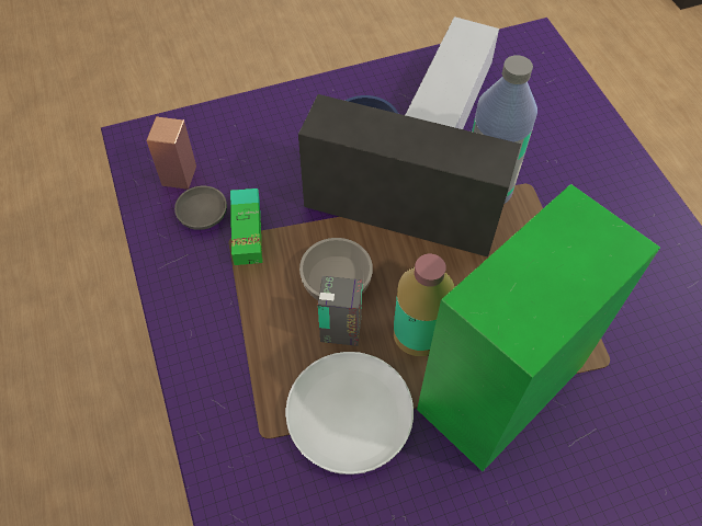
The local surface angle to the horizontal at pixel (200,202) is 0°.
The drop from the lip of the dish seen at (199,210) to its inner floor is 0.009 m.
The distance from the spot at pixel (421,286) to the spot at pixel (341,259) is 0.181 m.
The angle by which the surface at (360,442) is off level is 0°.
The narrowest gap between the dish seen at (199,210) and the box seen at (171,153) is 0.010 m.
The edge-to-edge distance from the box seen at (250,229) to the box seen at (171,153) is 0.063 m.
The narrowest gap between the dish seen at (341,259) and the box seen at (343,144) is 0.048 m.
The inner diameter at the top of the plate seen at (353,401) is 0.130 m.
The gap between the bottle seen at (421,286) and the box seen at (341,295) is 0.037 m.
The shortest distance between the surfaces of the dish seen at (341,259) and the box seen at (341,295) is 0.005 m.
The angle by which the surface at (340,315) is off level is 90°.
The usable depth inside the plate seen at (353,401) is 0.015 m.
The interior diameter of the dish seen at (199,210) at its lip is 0.060 m.
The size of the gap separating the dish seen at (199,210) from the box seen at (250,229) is 0.007 m.
